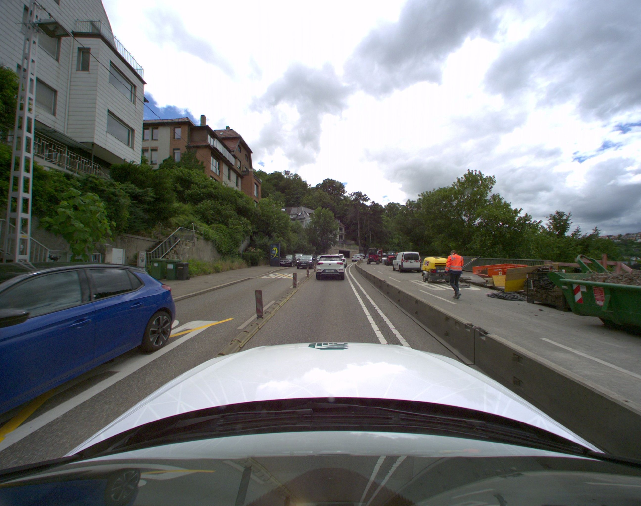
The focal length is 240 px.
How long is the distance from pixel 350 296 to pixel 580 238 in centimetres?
2943

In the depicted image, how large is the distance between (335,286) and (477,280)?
26.0 ft

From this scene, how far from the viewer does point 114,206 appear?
37.3 feet

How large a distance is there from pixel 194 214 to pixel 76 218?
15256 mm

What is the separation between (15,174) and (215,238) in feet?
46.4

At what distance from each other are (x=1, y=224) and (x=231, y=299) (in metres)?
7.80

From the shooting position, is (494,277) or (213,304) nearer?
(213,304)

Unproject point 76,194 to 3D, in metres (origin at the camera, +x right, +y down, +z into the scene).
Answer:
(-8.86, -2.03, 8.55)

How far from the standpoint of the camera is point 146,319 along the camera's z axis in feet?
11.8

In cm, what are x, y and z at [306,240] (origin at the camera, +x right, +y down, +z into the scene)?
(-391, -230, 4956)

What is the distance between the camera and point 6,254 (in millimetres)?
6727

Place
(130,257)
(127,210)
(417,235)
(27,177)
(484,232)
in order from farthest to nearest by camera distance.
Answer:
(417,235) → (484,232) → (130,257) → (127,210) → (27,177)

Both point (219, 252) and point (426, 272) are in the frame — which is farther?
point (219, 252)

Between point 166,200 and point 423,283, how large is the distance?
16.0 meters

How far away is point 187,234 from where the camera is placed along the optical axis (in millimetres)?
18389

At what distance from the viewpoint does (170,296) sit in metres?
4.17

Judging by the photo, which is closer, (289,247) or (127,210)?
(127,210)

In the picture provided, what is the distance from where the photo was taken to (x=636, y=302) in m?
4.30

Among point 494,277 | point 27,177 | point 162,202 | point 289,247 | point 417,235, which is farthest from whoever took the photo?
point 417,235

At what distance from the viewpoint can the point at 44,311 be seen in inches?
95.7

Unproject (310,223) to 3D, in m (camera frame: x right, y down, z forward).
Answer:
(-3.66, -6.95, 61.00)

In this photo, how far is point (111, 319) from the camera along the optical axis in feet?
9.91

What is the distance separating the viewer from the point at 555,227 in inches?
882
